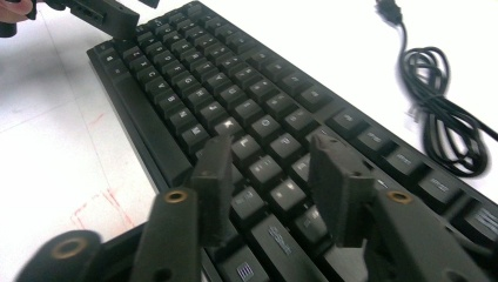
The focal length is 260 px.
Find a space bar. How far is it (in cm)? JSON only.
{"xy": [170, 159], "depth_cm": 15.3}
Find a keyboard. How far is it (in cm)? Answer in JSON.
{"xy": [200, 85], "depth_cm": 18.8}
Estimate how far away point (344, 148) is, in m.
0.086
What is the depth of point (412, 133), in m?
0.169
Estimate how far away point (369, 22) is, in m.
0.251
